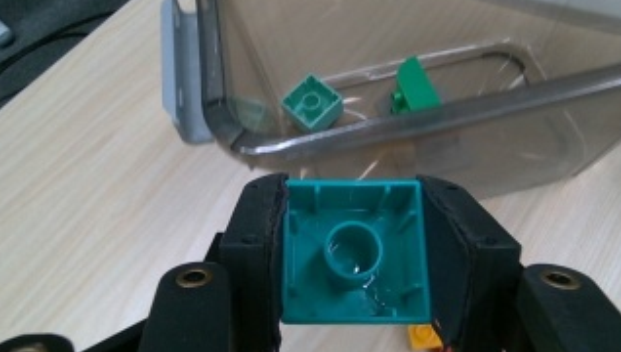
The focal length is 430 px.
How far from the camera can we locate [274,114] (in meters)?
0.302

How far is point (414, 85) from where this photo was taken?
11.11 inches

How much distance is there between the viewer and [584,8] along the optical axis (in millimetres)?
324

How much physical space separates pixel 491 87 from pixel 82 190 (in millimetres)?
317

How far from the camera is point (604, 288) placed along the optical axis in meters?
0.238

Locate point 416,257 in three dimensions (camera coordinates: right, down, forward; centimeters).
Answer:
(2.4, 1.8, 9.3)

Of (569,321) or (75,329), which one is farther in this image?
(75,329)

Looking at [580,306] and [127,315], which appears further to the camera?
[127,315]

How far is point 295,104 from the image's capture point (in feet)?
1.014

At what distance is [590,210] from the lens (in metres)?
0.261

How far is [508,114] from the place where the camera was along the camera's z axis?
15.4 centimetres

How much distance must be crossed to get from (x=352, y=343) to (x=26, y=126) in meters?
0.327

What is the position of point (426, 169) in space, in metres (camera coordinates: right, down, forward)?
(0.055, -0.003, 0.202)

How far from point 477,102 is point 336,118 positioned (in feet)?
0.526

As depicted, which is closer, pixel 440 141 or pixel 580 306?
pixel 580 306

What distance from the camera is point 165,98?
19.3 cm

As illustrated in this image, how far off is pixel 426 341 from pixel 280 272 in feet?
0.529

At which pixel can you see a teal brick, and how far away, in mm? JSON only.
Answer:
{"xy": [354, 251], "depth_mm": 100}
